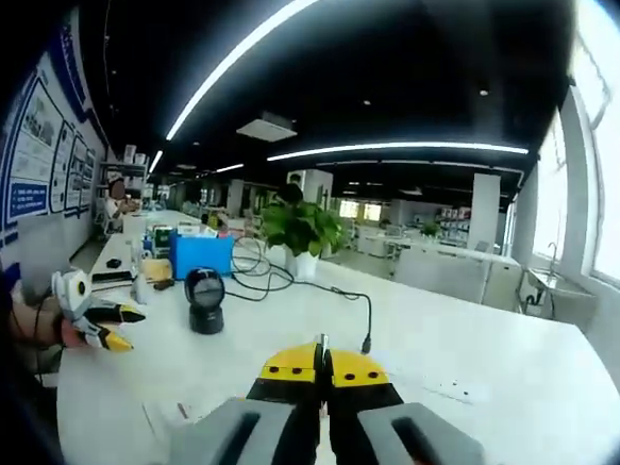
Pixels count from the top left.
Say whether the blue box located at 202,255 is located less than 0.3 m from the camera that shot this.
No
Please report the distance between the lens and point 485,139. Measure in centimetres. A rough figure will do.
262
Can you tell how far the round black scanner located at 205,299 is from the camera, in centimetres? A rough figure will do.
41
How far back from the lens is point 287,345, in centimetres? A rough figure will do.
42
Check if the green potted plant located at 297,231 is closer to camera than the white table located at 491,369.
No
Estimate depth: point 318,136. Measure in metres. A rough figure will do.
4.24
